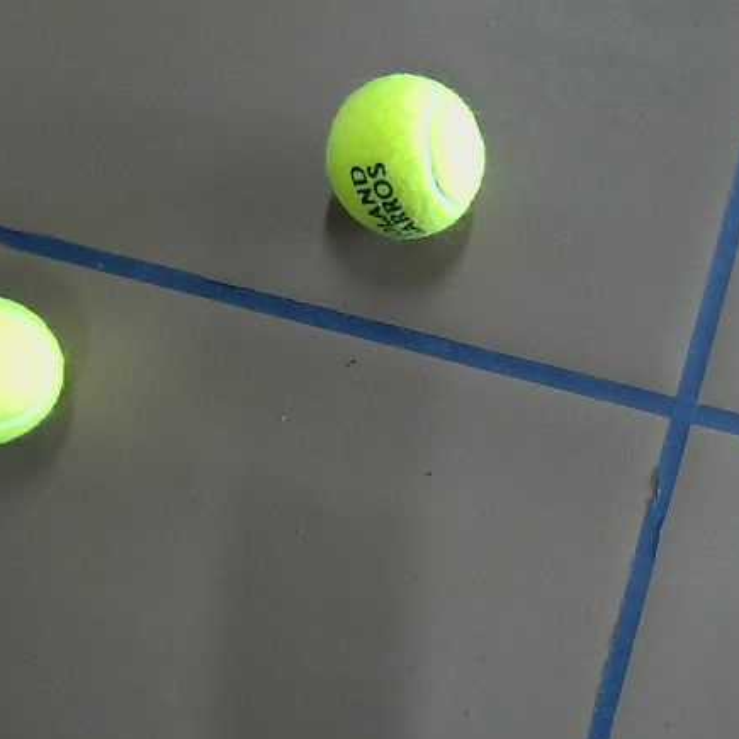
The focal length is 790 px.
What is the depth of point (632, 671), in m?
0.37
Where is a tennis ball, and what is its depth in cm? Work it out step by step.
Pixel: (403, 145)
Edges: (369, 228), (441, 84)
Size in pixels = sqrt((441 - 369)**2 + (228 - 84)**2) = 161 px
Real size ~ 6.6 cm
Depth = focal length * real size / size in pixels = 790 * 6.6 / 161 = 32.4 cm
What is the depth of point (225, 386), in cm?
37.9
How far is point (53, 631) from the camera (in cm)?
37.9
